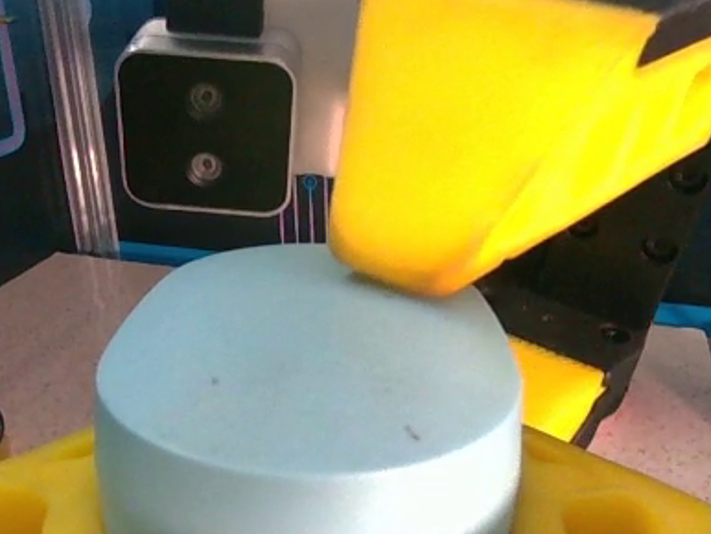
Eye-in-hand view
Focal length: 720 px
Let me know the depth of the spot at pixel (542, 387). Measure in inches. Answer: 5.4 in.
Let me know the depth of the spot at pixel (699, 398). Measure in inches. Answer: 22.1 in.
Let me know the depth of the spot at pixel (249, 453). Measure in inches. Answer: 2.1 in.
Let me know the depth of the spot at pixel (579, 533). Measure in inches. Answer: 2.7 in.
